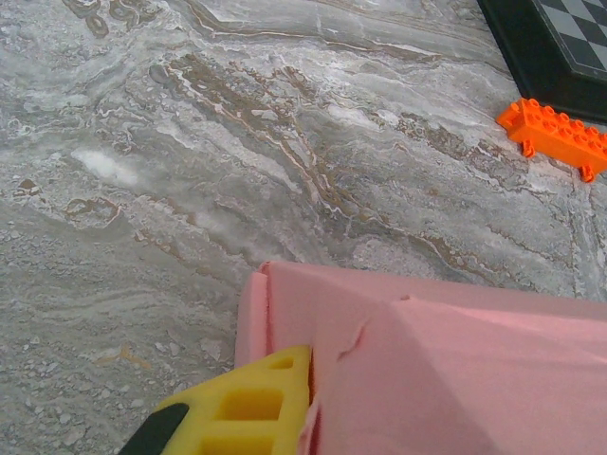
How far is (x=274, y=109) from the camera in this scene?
0.779ft

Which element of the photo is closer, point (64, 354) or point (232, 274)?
point (64, 354)

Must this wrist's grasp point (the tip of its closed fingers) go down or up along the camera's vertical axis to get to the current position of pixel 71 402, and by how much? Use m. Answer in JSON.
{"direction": "down", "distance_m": 0.031}

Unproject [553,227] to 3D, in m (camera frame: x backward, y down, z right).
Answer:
(-0.278, 0.000, 0.185)

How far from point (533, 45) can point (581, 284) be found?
22.5 centimetres

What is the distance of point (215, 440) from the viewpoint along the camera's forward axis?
0.190 ft

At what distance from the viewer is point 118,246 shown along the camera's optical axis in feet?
0.557

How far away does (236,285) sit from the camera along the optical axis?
0.592 feet

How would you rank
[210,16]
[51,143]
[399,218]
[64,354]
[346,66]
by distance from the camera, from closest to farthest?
[64,354] → [51,143] → [399,218] → [210,16] → [346,66]

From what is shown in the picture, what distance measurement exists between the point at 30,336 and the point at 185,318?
5.8 cm

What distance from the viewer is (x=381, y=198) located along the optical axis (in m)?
0.235

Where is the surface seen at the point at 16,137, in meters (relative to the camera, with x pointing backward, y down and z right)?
(-0.176, -0.043, -0.140)

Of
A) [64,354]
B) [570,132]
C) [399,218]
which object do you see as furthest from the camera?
[570,132]

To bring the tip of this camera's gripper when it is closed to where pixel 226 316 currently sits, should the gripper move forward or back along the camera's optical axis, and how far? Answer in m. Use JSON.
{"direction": "forward", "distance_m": 0.080}

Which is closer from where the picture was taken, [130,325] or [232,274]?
[130,325]

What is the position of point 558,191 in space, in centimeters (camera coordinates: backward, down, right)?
(-30.0, -2.9, 20.4)

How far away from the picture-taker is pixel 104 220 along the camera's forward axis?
0.567 ft

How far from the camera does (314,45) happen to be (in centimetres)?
27.9

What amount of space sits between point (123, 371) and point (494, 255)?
0.224m

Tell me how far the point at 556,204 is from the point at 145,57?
31.4 cm

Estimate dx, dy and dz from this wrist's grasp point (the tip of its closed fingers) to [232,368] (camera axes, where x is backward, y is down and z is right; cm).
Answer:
(-7.1, 2.7, -3.5)

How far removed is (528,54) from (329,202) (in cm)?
27.4

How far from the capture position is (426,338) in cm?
5.5

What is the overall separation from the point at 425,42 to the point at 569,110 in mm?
152

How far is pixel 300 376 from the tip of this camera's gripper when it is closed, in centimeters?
2.1

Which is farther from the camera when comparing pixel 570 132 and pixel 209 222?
pixel 570 132

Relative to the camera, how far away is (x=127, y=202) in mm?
180
